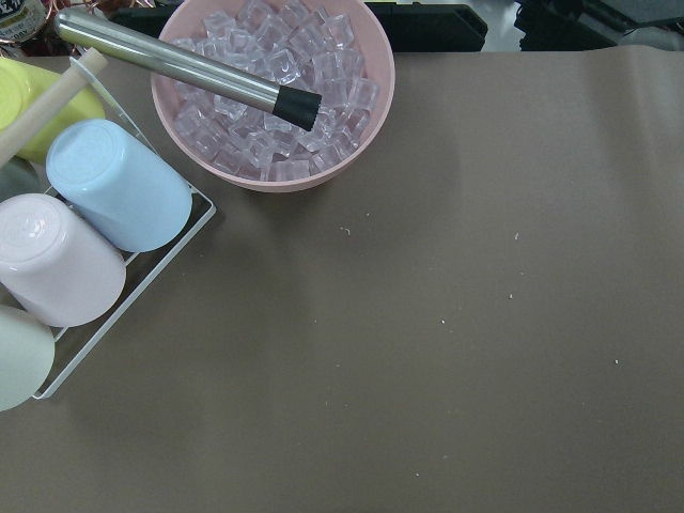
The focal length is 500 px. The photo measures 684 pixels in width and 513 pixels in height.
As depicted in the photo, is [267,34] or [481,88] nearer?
[267,34]

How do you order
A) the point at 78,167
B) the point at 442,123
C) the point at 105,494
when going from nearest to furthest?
the point at 78,167, the point at 105,494, the point at 442,123

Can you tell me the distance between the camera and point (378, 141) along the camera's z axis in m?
0.502

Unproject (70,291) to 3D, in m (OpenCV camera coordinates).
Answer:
(-0.182, 0.021, 0.331)

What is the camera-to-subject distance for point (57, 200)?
0.319 metres

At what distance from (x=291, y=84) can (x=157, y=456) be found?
0.348m

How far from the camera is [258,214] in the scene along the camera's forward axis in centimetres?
48.2

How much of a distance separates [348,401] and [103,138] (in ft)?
0.954

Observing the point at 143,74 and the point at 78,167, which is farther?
the point at 143,74

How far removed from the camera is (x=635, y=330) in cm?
47.2

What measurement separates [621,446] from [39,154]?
54.3 centimetres

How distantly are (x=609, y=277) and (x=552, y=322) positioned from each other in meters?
0.075

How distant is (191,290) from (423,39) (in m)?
0.346

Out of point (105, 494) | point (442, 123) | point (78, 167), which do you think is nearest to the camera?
point (78, 167)

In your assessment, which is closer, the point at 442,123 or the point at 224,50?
the point at 224,50

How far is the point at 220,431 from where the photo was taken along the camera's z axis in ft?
1.439

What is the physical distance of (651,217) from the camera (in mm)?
496

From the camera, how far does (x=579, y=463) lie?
17.50 inches

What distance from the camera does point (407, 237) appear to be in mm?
482

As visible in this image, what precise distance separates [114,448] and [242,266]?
19.3 centimetres

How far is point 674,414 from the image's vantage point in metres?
0.457

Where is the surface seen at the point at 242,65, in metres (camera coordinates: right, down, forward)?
(-0.085, -0.165, 0.423)

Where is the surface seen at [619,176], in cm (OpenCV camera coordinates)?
(28.1, -8.4, 50.3)
